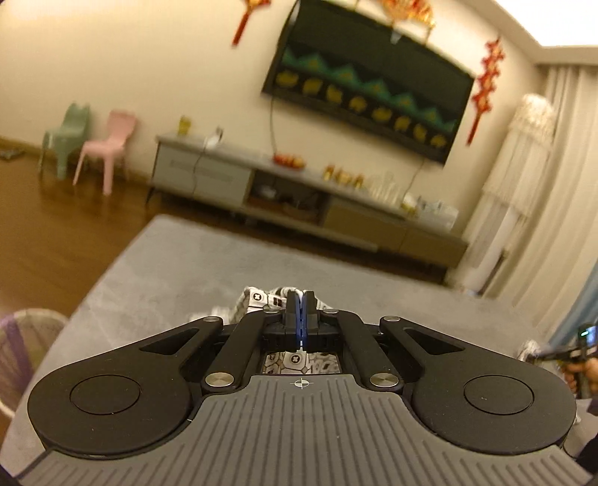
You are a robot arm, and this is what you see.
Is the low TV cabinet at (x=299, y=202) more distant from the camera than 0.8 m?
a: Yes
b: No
a
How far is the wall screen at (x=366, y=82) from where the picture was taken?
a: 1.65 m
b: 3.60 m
a
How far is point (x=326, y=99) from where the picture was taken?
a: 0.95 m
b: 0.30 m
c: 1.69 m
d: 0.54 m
c
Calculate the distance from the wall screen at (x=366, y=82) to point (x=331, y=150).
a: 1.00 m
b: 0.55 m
b
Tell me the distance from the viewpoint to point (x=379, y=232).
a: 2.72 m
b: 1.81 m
b
